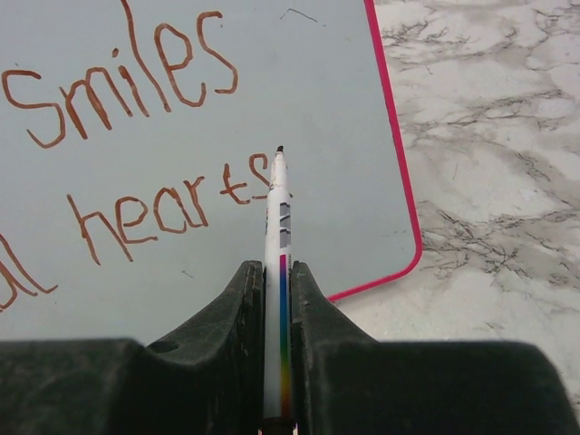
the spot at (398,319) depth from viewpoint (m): 0.34
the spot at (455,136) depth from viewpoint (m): 0.41
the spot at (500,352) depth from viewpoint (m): 0.03
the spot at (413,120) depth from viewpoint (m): 0.43
